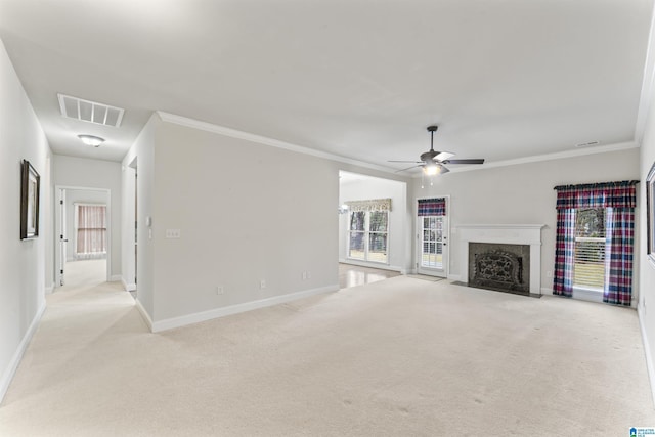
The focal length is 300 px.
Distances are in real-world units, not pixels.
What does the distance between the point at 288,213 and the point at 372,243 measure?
4.54 m

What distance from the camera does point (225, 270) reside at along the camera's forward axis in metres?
4.21

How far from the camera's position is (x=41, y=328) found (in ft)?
12.1

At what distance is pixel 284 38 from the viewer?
2166 mm

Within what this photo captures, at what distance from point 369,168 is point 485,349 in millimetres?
4314

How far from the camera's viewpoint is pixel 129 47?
2.29 m

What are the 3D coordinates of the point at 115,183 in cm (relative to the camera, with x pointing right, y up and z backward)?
(-459, 75, -651)

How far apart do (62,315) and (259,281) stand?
8.78ft

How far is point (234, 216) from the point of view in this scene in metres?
4.32

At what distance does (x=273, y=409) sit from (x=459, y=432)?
1226mm

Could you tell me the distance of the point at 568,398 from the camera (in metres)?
2.27

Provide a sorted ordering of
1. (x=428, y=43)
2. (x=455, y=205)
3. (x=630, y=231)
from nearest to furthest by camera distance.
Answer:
(x=428, y=43), (x=630, y=231), (x=455, y=205)

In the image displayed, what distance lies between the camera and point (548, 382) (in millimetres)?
2496

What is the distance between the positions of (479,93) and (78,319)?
5.57 meters

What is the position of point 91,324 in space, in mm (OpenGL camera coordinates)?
(-2979, -1344, -3803)

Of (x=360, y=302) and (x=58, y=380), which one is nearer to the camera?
(x=58, y=380)

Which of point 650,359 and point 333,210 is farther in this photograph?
point 333,210

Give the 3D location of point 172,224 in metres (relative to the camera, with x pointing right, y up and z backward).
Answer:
(-1.94, -0.08, -3.76)

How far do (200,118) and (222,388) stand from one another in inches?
122

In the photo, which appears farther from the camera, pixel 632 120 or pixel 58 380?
pixel 632 120

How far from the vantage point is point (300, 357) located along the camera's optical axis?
9.59 feet

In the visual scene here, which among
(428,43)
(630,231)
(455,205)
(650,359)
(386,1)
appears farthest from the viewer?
(455,205)

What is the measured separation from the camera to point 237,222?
4.36 meters
